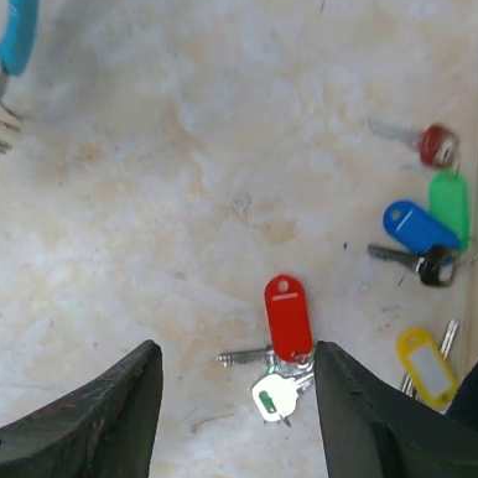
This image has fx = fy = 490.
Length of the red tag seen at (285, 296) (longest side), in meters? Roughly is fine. 0.05 m
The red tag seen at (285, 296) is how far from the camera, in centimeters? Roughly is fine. 27 cm
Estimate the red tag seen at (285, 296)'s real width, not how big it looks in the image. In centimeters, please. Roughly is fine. 2 cm
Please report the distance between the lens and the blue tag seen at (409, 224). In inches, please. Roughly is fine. 11 in
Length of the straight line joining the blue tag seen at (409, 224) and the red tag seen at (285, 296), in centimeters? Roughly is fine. 8 cm
